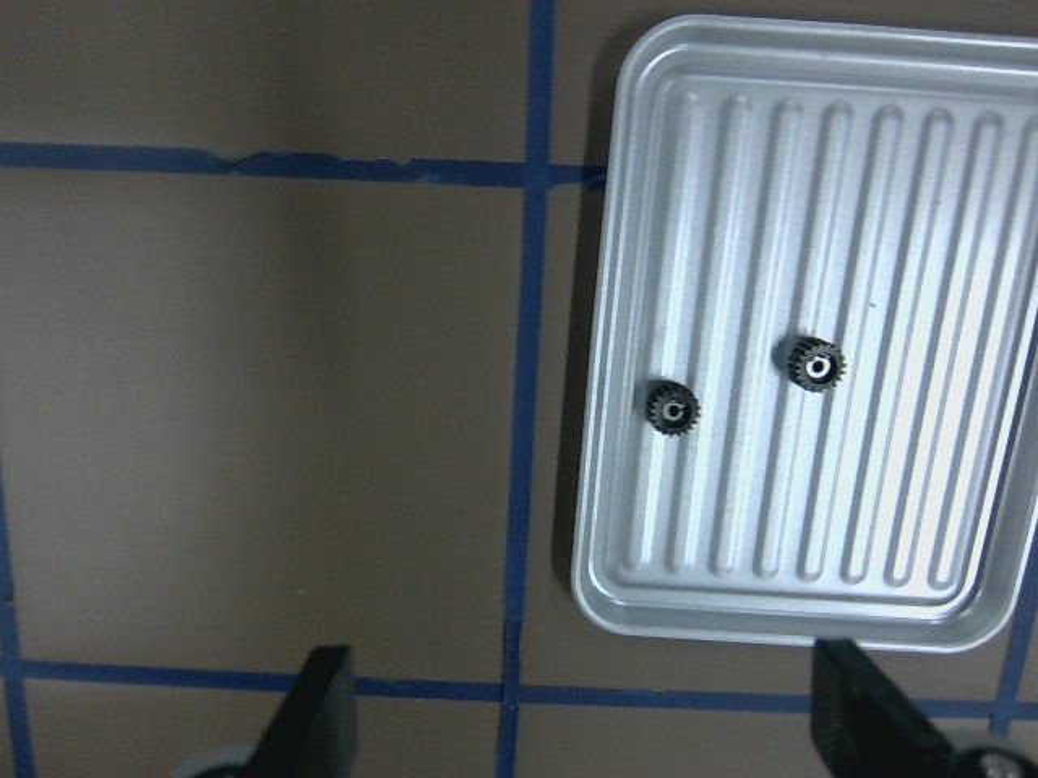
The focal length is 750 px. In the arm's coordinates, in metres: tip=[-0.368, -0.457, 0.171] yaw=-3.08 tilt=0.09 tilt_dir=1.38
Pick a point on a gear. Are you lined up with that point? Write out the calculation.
Gear: at (672, 406)
Spot straight below the gripper: (559, 451)
Error right in the image ≈ 0.048 m
Error up in the image ≈ 0.022 m
Image right, in the arm's axes = (cos(yaw), sin(yaw)) = (cos(-3.08), sin(-3.08)) = (-0.998, -0.062)
Image up, in the arm's axes = (-sin(yaw), cos(yaw)) = (0.062, -0.998)
Move = error right × image right + error up × image up = 0.048 × (-0.998, -0.062) + 0.022 × (0.062, -0.998) = (-0.047, -0.025) m
Target = tip + move = (-0.368, -0.457) + (-0.047, -0.025) = (-0.415, -0.482) m
Distance to move = √((-0.047)² + (-0.025)²) = 0.053 m
Lined up (within 0.02 m)? 0.053 ≥ 0.02, so no
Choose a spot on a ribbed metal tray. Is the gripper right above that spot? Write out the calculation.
Ribbed metal tray: at (827, 182)
Spot straight below the gripper: (559, 451)
Error right in the image ≈ 0.110 m
Error up in the image ≈ 0.113 m
Image right, in the arm's axes = (cos(yaw), sin(yaw)) = (cos(-3.08), sin(-3.08)) = (-0.998, -0.062)
Image up, in the arm's axes = (-sin(yaw), cos(yaw)) = (0.062, -0.998)
Move = error right × image right + error up × image up = 0.110 × (-0.998, -0.062) + 0.113 × (0.062, -0.998) = (-0.103, -0.120) m
Target = tip + move = (-0.368, -0.457) + (-0.103, -0.120) = (-0.471, -0.577) m
Distance to move = √((-0.103)² + (-0.120)²) = 0.158 m
Lined up (within 0.02 m)? 0.158 ≥ 0.02, so no
